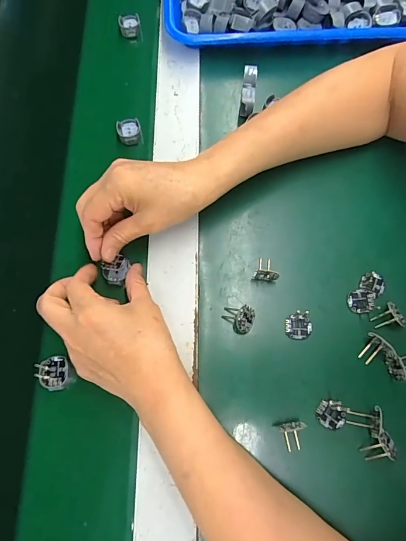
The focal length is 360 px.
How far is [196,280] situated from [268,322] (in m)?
0.077

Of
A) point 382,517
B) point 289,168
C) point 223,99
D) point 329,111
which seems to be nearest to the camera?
point 382,517

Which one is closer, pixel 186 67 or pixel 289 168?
pixel 289 168

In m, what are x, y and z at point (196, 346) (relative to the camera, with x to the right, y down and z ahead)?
(-0.006, 0.069, 0.321)

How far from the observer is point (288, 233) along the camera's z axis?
1.155ft

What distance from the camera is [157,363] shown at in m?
0.270

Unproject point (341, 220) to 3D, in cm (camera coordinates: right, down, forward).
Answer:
(13.9, -5.0, 35.7)

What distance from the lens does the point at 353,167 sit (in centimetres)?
37.6

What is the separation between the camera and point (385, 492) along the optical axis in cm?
28.0

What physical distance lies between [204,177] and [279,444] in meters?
0.234

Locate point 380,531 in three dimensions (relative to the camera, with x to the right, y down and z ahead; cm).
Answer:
(13.3, 19.6, 26.7)

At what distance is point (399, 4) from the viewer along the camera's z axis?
413mm

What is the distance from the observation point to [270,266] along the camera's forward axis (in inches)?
13.62

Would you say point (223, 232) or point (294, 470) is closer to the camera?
point (294, 470)

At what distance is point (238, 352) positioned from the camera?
1.048 feet

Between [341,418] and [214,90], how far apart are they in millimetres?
368

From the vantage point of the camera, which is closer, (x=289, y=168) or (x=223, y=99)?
(x=289, y=168)

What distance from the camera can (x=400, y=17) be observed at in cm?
40.6

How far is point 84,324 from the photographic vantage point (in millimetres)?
271

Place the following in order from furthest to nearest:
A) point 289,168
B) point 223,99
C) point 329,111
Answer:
point 223,99 > point 289,168 > point 329,111

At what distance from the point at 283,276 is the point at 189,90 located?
23.8 cm

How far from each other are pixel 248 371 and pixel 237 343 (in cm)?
2.6

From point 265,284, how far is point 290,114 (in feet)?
0.517
